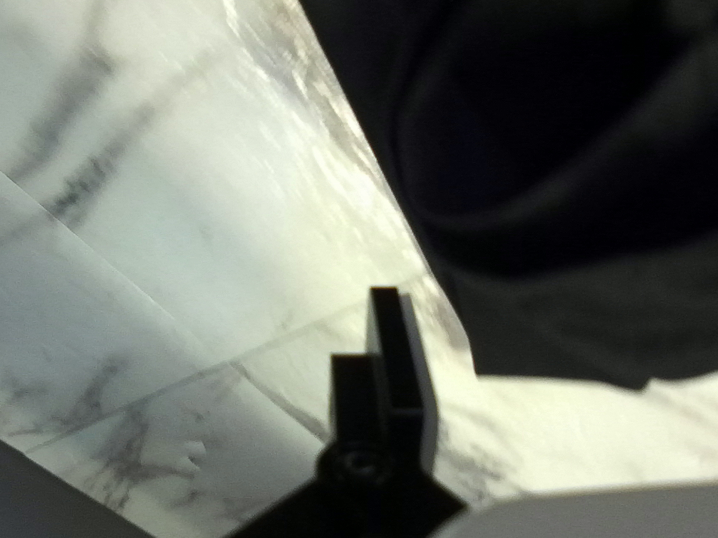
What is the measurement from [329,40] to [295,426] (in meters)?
0.20

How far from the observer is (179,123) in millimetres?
254

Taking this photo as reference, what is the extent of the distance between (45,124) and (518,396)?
0.698 ft

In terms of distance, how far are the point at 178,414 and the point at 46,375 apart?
2.53 inches

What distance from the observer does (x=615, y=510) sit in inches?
3.16

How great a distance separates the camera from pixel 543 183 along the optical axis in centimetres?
23.1

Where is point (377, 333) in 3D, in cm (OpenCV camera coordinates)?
(0.3, 1.1, 13.0)

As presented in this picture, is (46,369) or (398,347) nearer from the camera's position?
(398,347)

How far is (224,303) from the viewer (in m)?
0.31

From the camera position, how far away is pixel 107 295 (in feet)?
1.03

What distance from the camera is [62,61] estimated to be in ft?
0.80

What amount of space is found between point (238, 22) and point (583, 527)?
189 millimetres

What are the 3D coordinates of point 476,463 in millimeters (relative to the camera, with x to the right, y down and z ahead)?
(55, 92, 367)

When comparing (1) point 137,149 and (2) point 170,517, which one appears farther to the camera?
(2) point 170,517

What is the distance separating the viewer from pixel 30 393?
367mm

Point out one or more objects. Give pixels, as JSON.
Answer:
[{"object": "t-shirt", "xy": [585, 298]}]

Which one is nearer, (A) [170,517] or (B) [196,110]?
(B) [196,110]

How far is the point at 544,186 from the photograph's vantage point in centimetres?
23.2
